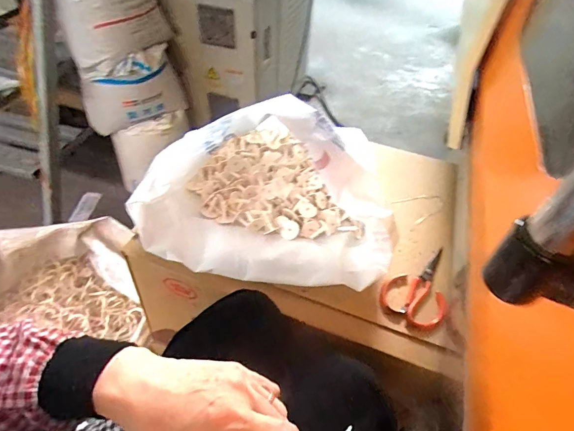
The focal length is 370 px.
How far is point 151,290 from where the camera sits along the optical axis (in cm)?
66.9

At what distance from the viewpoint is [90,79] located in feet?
3.532

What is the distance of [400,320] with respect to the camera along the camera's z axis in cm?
60.9

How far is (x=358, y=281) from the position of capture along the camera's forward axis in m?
0.625

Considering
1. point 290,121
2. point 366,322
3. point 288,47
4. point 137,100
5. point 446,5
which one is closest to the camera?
point 290,121

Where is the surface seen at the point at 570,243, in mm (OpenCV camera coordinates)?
(131, 13, 169)

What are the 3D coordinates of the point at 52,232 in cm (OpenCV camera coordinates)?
(-58.6, 4.2, 92.1)

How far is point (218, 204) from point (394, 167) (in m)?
0.390

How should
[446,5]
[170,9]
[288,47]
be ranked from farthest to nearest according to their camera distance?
1. [446,5]
2. [288,47]
3. [170,9]

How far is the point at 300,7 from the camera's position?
1.332m

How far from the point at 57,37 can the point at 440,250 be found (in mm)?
1032

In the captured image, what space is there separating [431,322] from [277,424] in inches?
17.25

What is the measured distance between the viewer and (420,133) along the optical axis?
6.240 feet

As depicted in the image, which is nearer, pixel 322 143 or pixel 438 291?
pixel 322 143

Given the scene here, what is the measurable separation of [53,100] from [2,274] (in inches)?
21.17

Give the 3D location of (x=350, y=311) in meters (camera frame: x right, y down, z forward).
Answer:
(0.107, 0.163, 0.623)

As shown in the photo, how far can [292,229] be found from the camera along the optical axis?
69.3 centimetres

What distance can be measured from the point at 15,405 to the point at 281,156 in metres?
0.597

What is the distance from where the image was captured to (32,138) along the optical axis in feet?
3.942

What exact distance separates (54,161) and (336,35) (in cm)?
147.8

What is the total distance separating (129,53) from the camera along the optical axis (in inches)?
40.87

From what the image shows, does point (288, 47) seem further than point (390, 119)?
No

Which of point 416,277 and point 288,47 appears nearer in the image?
point 416,277
